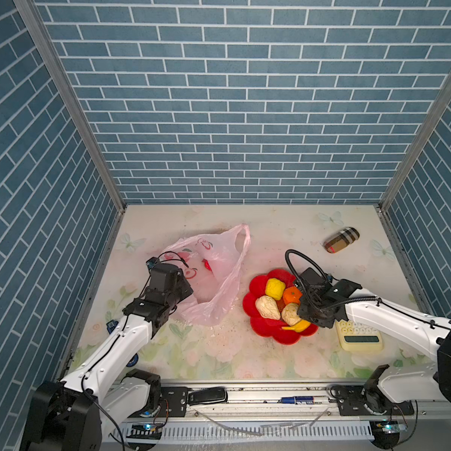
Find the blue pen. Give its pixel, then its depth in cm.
(306, 400), 74.4 cm
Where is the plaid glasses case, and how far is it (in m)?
(348, 235), 1.088 m
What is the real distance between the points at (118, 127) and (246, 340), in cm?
84.8
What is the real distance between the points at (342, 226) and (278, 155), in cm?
40.4
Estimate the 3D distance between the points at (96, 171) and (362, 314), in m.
1.047
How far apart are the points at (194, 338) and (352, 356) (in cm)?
48.5
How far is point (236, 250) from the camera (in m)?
0.933
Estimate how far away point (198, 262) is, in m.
1.033
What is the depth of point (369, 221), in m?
1.207
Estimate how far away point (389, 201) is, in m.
1.238
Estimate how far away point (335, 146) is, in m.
1.044
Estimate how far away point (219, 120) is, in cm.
96.1
